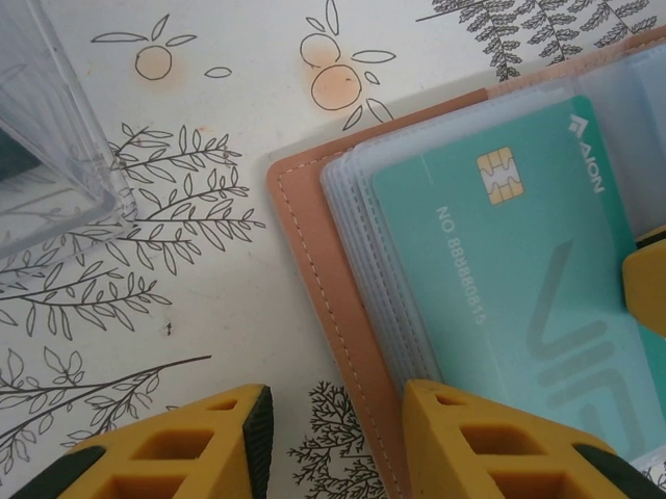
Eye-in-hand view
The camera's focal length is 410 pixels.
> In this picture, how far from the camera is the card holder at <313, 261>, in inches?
3.8 inches
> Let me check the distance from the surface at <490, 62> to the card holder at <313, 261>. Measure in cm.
7.1 centimetres
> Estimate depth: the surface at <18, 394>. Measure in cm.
8.9 centimetres
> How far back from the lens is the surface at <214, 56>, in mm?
97 millimetres
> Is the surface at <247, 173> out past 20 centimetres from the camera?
no
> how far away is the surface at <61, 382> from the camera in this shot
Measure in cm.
9.0 centimetres
